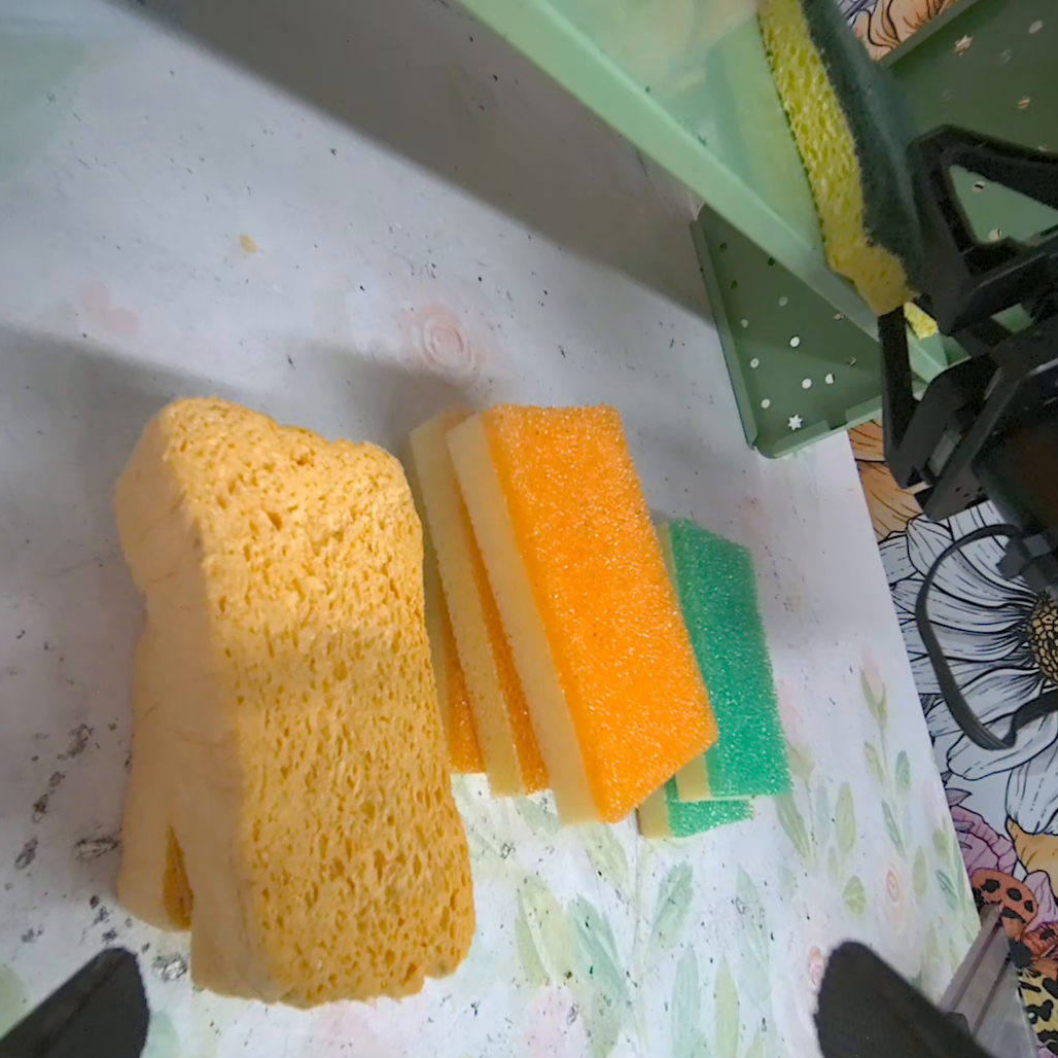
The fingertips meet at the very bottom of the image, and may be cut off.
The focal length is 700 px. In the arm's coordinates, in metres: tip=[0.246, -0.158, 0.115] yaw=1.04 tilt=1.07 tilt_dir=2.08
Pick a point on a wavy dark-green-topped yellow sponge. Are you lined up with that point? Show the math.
Wavy dark-green-topped yellow sponge: pixel (844, 109)
Going straight down, the gripper lands at: (313, 976)
Gap right in the picture: about 0.138 m
Gap up in the picture: about 0.257 m
Picture right, in the arm's axes = (cos(yaw), sin(yaw)) = (cos(1.04), sin(1.04)) = (0.506, 0.862)
Picture up, in the arm's axes = (-sin(yaw), cos(yaw)) = (-0.862, 0.506)
Move = gap right * picture right + gap up * picture up = 0.138 * (0.506, 0.862) + 0.257 * (-0.862, 0.506) = (-0.152, 0.249) m
Target = tip + move = (0.246, -0.158) + (-0.152, 0.249) = (0.094, 0.091) m
Length of the move = sqrt((-0.152)^2 + 0.249^2) = 0.292 m
Lined up (within 0.02 m)? 0.292 >= 0.02, so no
